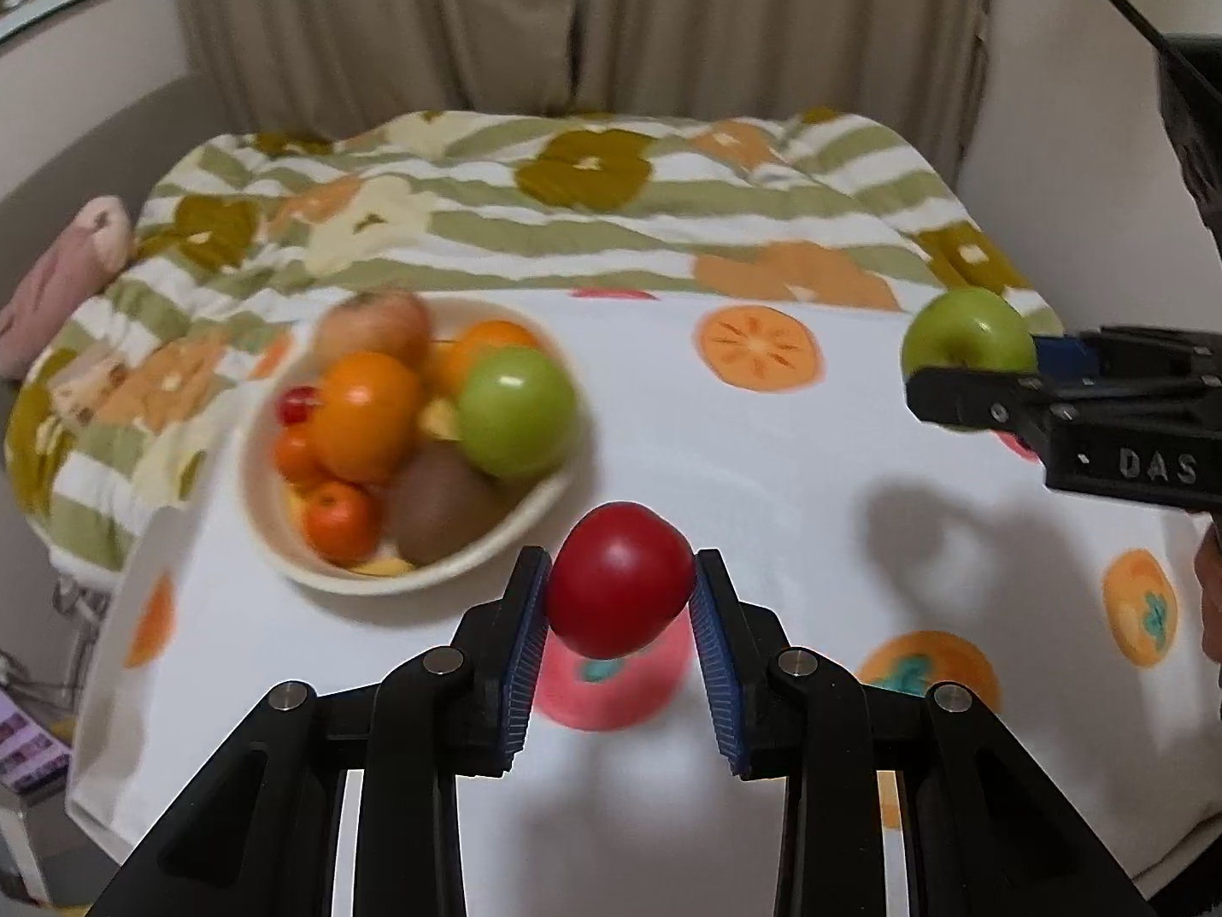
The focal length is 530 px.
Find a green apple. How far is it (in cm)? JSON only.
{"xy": [518, 402], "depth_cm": 20.4}
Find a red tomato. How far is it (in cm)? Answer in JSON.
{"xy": [622, 575], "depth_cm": 10.6}
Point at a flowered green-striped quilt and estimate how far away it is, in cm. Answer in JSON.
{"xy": [256, 232], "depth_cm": 80.9}
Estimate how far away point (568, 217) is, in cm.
79.0
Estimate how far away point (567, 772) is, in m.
0.175
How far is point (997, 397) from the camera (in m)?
0.127
